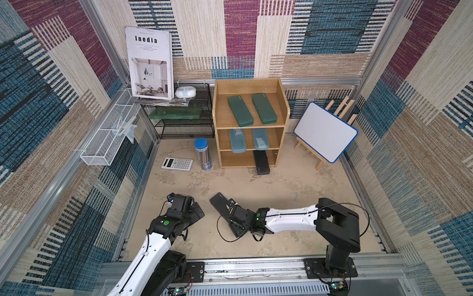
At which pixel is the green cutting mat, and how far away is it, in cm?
(162, 113), 100.2 cm
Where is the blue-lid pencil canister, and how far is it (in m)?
(201, 144), 0.933 m
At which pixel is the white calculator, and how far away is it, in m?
(168, 163), 1.085 m
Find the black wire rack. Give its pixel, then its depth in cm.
(176, 128), 121.1 cm
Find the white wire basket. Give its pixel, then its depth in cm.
(101, 150), 71.3 cm
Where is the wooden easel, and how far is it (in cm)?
(342, 110), 91.4 cm
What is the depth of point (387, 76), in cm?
82.7
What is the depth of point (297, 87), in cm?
101.7
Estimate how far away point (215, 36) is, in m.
0.802
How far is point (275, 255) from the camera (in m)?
0.793
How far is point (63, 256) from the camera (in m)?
0.601
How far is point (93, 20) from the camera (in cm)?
72.6
